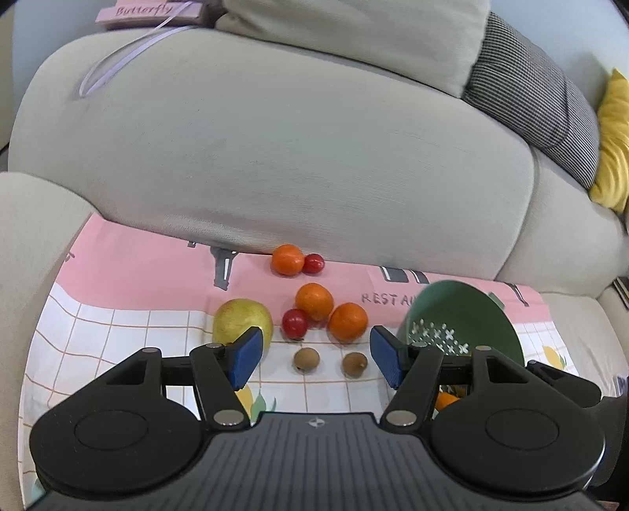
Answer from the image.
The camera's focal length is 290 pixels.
**Range to the surface at [248, 473]? Give it in centimetres.**
4.3 cm

**Measure the surface at [179, 202] to the surface at [248, 473], straight line. Give it in centimetres.**
38.6 cm

**Is the distance from the camera to the surface at [287, 82] smaller than the distance from the camera to the surface at [209, 449]? True or false?**
False

**what is distance of the surface at [179, 202] to the camera
Give it in centimetres.**
36.5 cm

**i need the depth for the surface at [344, 270]
Give it in centimetres.**
44.2 cm

**Range to the surface at [269, 401]? Give it in centimetres.**
27.6 cm

